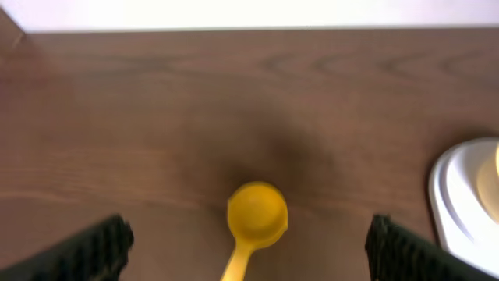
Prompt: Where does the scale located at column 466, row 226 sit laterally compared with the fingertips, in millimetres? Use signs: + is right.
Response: +214

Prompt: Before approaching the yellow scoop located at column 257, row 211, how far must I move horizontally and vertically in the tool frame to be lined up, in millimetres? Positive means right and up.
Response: +8, -122

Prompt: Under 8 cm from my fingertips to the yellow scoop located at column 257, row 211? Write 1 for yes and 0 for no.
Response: 0

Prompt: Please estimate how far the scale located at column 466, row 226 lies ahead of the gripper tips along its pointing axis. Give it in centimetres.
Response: 11.6

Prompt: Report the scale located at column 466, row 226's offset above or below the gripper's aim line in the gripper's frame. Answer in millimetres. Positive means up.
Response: -114

